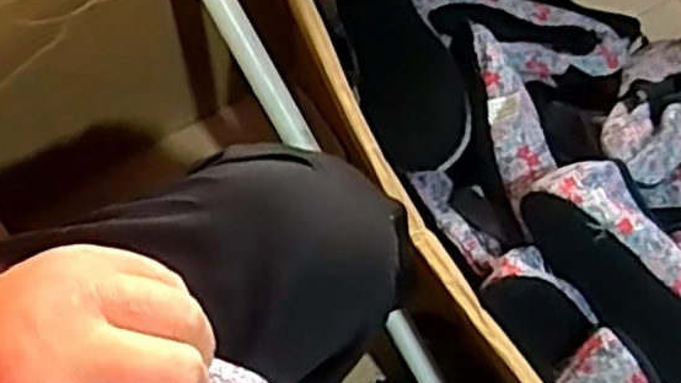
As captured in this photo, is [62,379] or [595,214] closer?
[62,379]

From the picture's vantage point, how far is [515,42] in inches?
34.02

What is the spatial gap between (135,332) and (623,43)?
0.713 metres

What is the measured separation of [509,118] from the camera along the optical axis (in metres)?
0.715

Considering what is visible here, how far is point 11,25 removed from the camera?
26.16 inches

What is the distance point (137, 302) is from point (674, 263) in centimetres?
53.0

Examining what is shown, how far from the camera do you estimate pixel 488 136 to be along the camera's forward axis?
0.734 m

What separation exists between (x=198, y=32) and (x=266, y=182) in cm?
41.9

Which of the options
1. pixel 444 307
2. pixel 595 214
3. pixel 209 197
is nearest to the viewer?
pixel 209 197

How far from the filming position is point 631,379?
0.682 metres

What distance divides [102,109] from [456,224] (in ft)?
1.175

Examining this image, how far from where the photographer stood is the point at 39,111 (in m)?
0.787

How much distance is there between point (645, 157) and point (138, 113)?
471mm

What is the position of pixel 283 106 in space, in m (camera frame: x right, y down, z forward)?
(-0.046, -0.068, 0.689)

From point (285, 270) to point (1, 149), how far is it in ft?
1.619

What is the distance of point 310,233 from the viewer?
406 millimetres

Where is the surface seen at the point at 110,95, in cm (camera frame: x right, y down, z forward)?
(-22.1, -9.2, 81.2)

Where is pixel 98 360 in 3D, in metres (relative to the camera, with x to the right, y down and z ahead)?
(-0.081, 0.057, 0.278)

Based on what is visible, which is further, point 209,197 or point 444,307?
point 444,307

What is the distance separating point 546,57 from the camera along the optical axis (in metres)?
0.864

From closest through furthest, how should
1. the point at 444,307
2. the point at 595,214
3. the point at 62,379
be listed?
the point at 62,379 < the point at 595,214 < the point at 444,307

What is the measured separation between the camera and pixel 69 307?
0.937 feet
